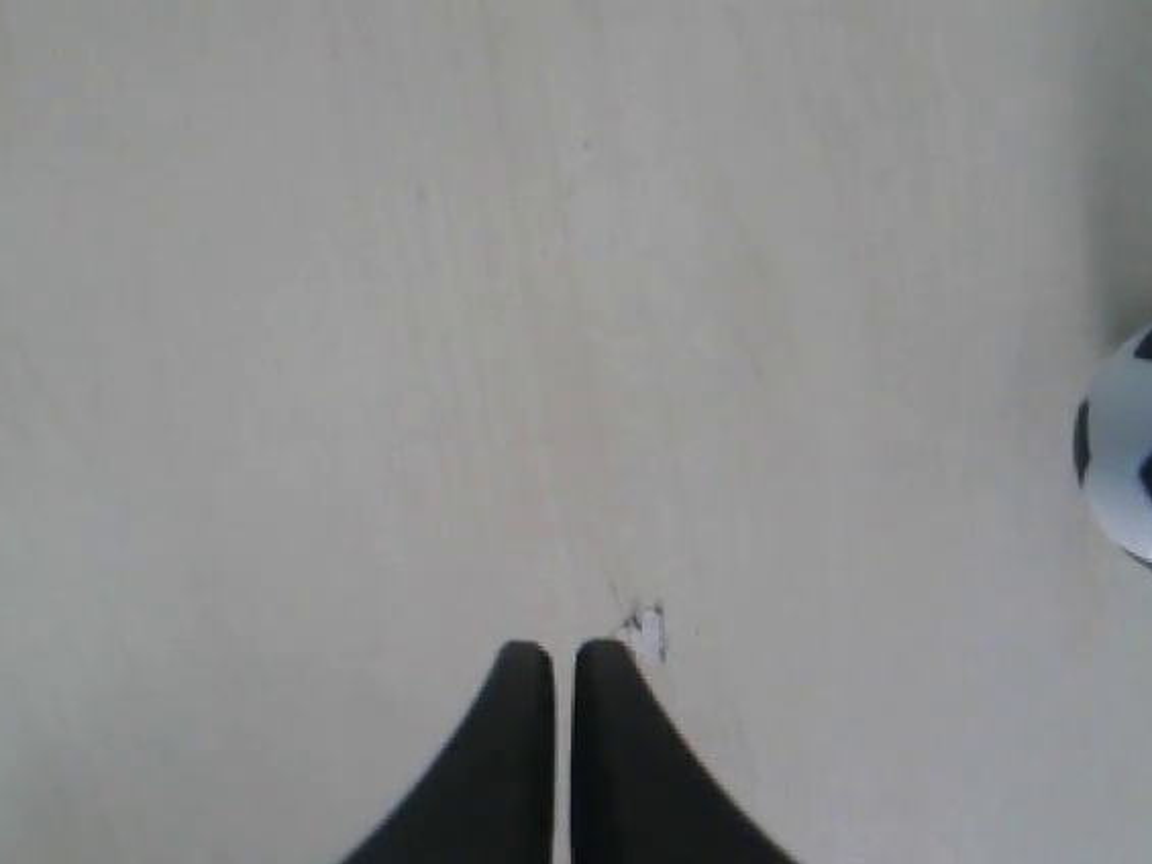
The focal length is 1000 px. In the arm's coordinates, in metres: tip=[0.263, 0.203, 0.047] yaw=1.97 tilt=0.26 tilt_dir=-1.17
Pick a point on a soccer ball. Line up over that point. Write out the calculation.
Soccer ball: at (1148, 426)
Spot straight below the gripper: (637, 542)
Error right in the image ~ 0.061 m
Error up in the image ~ 0.036 m
Image right, in the arm's axes = (cos(yaw), sin(yaw)) = (cos(1.97), sin(1.97)) = (-0.389, 0.921)
Image up, in the arm's axes = (-sin(yaw), cos(yaw)) = (-0.921, -0.389)
Move = error right * image right + error up * image up = 0.061 * (-0.389, 0.921) + 0.036 * (-0.921, -0.389) = (-0.057, 0.042) m
New position = tip + move = (0.263, 0.203) + (-0.057, 0.042) = (0.206, 0.245) m
Length of the move = sqrt((-0.057)**2 + 0.042**2) = 0.071 m
Lined up already (within 0.02 m)? 0.071 >= 0.02, so no
